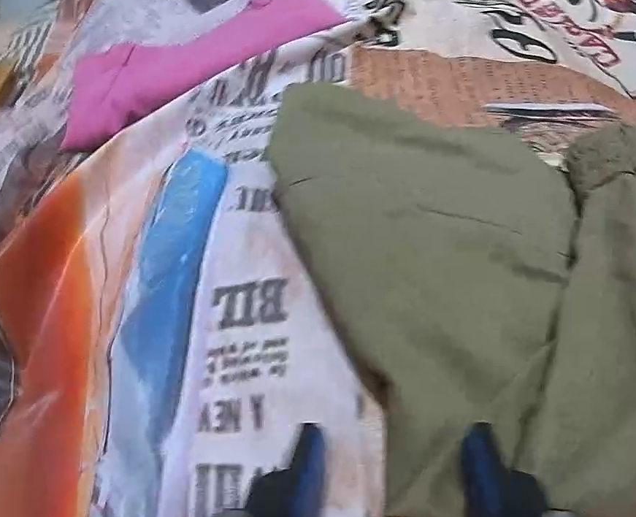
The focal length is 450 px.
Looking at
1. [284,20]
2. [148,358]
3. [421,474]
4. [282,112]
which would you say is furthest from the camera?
[284,20]

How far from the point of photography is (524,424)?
110 millimetres

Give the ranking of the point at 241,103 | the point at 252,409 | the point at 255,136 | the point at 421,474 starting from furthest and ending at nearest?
the point at 241,103
the point at 255,136
the point at 252,409
the point at 421,474

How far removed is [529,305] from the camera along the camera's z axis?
0.136 meters

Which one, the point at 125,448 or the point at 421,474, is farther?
the point at 125,448

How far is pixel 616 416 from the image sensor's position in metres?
0.099

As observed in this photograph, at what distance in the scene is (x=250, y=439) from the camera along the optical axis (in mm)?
122

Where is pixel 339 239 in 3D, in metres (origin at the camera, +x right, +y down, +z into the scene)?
(0.007, -0.006, 0.155)

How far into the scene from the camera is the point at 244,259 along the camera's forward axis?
0.579ft

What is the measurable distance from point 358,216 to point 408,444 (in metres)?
0.080

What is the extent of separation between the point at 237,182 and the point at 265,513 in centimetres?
16.3

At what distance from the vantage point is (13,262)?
20.7 cm

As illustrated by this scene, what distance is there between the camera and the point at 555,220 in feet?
0.532

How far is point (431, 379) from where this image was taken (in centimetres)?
12.4

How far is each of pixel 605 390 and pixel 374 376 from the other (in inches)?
2.78

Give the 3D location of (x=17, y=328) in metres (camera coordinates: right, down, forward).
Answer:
(-0.169, 0.030, 0.207)

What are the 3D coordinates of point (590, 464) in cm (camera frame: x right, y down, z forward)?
(7.1, 5.4, 9.4)

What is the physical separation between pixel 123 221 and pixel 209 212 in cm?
7.0

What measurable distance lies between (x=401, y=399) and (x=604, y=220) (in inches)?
4.46

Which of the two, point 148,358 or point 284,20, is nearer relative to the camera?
point 148,358

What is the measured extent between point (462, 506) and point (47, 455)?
187mm

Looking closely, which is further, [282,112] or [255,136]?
[255,136]

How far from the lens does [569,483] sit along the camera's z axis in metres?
0.093
